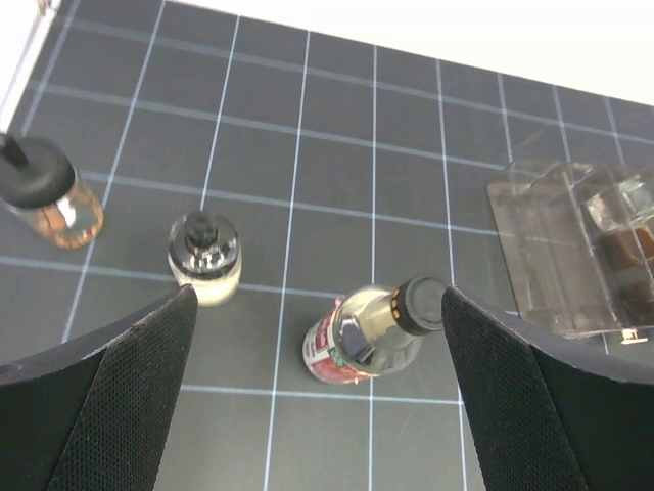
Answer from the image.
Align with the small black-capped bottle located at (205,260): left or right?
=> left
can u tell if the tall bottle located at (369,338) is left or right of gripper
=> right
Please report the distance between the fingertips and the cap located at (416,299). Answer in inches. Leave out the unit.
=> 3.0
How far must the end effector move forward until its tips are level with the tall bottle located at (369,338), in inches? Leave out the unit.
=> 1.6
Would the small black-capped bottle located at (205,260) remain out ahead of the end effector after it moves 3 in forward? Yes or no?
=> Yes.
